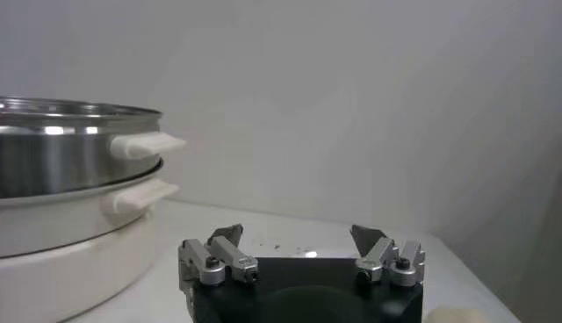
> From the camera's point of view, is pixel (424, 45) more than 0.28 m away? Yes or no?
Yes
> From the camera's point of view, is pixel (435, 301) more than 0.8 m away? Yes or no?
No
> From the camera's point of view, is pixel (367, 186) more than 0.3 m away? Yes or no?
Yes
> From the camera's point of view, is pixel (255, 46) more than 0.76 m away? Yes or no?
No
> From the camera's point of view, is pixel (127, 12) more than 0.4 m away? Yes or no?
Yes
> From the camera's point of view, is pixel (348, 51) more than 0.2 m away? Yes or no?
Yes
